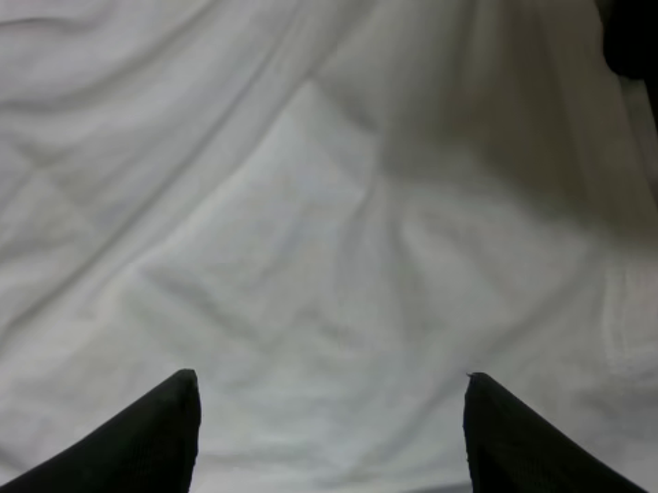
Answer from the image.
I want to know how far the white fabric at (309, 206) is from the camera.
a) 0.57 metres b) 0.21 metres c) 0.94 metres d) 0.34 metres
Answer: b
Taking the spot at pixel (550, 132) as the closer one, how much farther is the spot at pixel (77, 393)?
a) 0.10 metres b) 0.18 metres
Answer: a
Answer this for the image: the spot at pixel (549, 145) closer to the camera than the spot at pixel (115, 381)?
a) No b) Yes
Answer: b
